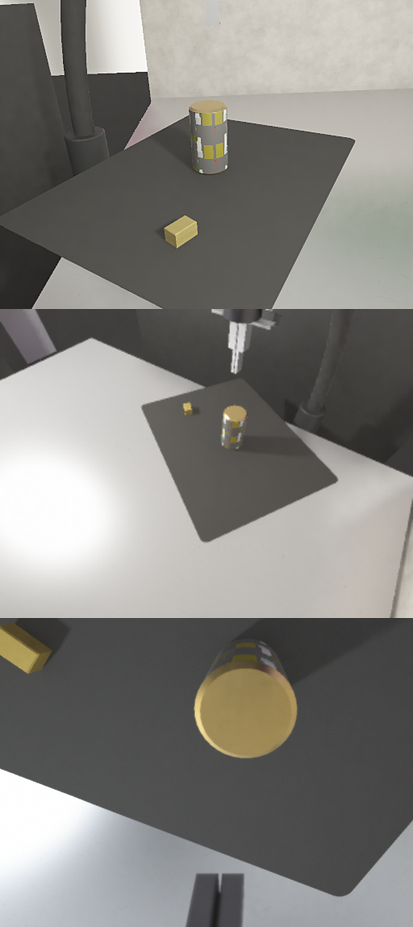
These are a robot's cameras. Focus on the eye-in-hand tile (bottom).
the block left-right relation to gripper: Left.
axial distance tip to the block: 9 in.
